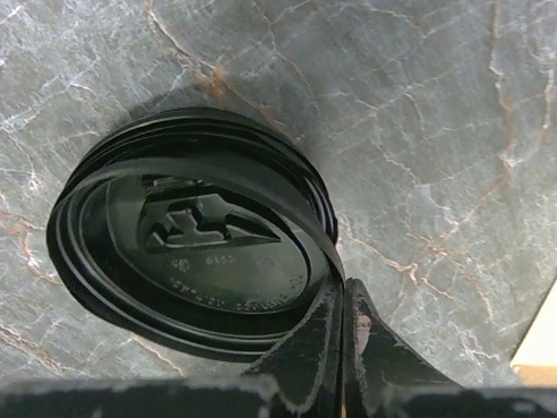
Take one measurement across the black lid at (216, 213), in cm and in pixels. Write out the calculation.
Physical size ~ 9.0 cm
Opposite edges: (109, 321), (289, 141)
Apparent size = sqrt((289 - 109)**2 + (321 - 141)**2) = 255 px
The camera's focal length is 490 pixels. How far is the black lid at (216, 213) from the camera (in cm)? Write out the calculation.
Depth = focal length * physical size / apparent size = 490 * 9.0 / 255 = 17.3 cm
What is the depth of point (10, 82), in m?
0.147
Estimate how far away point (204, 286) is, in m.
0.176
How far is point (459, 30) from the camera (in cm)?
16.9
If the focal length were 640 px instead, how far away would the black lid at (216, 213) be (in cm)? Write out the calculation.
Depth = focal length * physical size / apparent size = 640 * 9.0 / 255 = 22.6 cm
